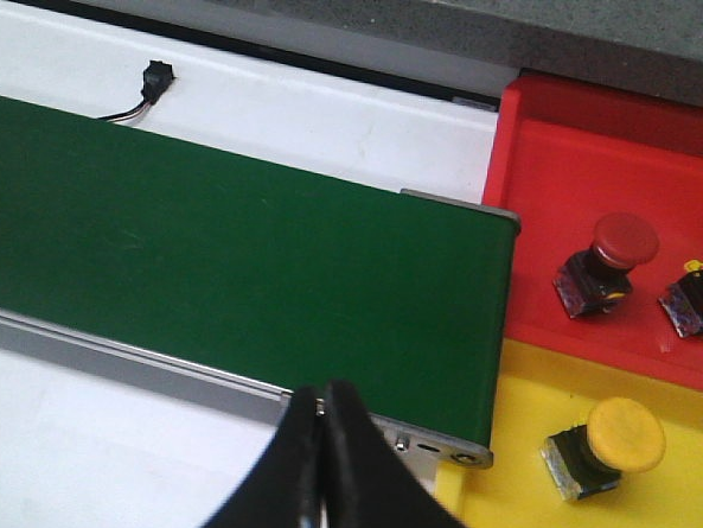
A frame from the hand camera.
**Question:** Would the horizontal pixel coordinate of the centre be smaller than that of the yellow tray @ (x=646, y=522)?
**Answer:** yes

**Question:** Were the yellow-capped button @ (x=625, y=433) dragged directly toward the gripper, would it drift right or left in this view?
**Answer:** left

